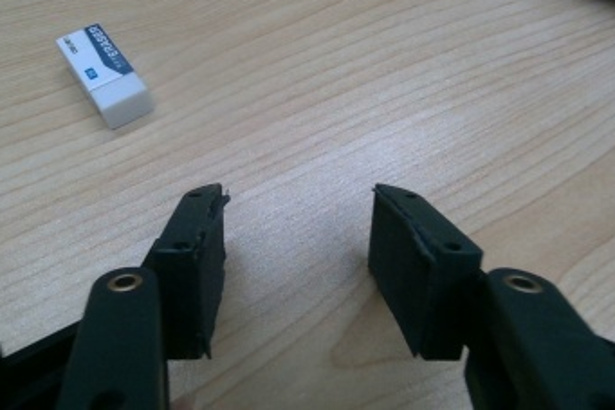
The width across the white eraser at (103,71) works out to 0.7 in.
